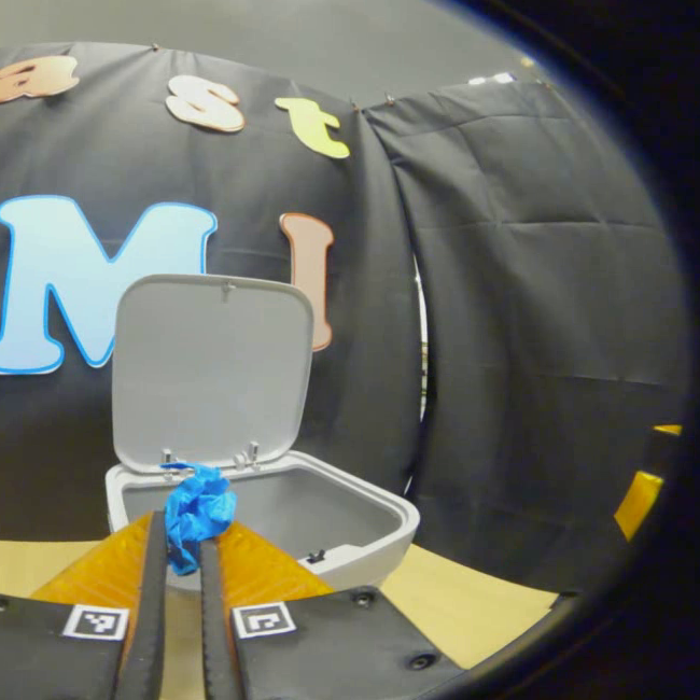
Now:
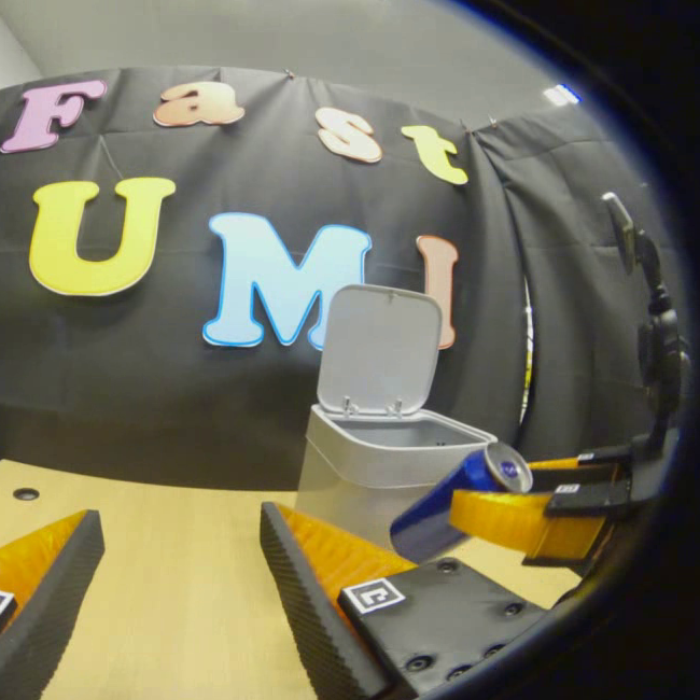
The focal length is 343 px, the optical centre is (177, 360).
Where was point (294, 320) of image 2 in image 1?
[105, 332]
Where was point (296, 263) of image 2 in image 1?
[109, 254]
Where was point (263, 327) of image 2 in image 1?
[62, 346]
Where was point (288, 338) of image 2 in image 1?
[98, 358]
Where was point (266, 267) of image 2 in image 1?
[67, 263]
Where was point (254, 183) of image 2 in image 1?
[69, 160]
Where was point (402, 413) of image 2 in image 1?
[260, 460]
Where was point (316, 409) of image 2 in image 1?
[113, 472]
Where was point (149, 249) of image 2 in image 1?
out of view
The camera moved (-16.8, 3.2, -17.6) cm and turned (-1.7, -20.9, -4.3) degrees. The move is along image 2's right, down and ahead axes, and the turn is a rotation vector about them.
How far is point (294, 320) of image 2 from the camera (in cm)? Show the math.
Match in image 1: (105, 332)
Lens distortion: too large to triangulate
Estimated depth ≈ 72.7 cm
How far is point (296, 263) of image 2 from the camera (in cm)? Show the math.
Match in image 1: (109, 254)
Lens distortion: too large to triangulate
Estimated depth ≈ 73.2 cm
